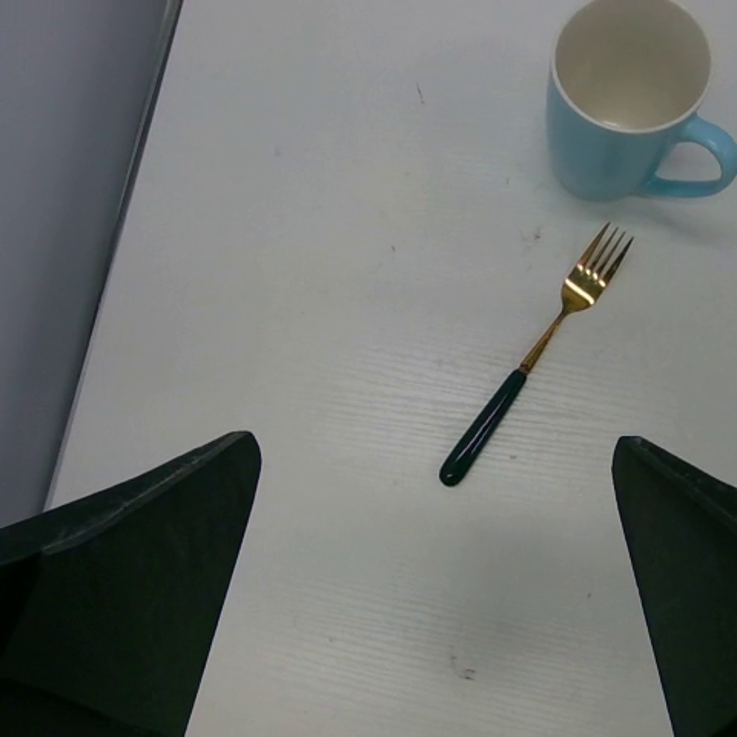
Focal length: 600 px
To touch the blue mug and then the dark handle, should the gripper travel to the left or right?
Answer:
left
If the two objects switched spots, which would shift left in the camera's view, the blue mug or the dark handle?
Answer:
the blue mug
